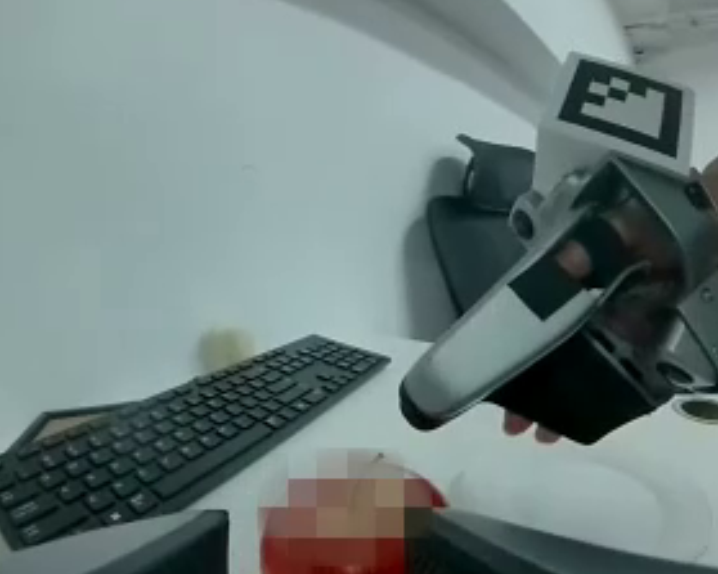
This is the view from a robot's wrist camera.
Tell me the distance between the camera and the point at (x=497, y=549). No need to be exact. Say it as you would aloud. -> Sixty-seven millimetres.
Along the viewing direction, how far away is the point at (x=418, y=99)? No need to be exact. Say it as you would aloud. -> Eight hundred twenty-eight millimetres.
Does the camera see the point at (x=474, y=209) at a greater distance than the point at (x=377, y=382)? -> Yep.
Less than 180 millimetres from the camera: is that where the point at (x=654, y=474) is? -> Nope.
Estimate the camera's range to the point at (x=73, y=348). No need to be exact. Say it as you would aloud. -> Three hundred sixty-five millimetres.
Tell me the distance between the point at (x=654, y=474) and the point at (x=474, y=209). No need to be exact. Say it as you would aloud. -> Six hundred ninety-four millimetres.
